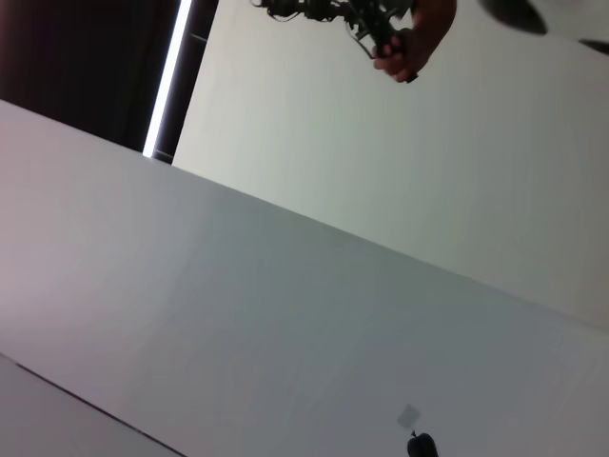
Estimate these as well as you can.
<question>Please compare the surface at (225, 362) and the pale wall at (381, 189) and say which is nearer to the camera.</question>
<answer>The surface at (225, 362)</answer>
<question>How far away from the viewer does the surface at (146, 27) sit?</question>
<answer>3.25m</answer>
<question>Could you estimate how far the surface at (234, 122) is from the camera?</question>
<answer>2.57m</answer>
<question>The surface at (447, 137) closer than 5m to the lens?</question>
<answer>Yes</answer>
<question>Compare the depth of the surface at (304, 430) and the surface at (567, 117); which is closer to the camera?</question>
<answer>The surface at (304, 430)</answer>
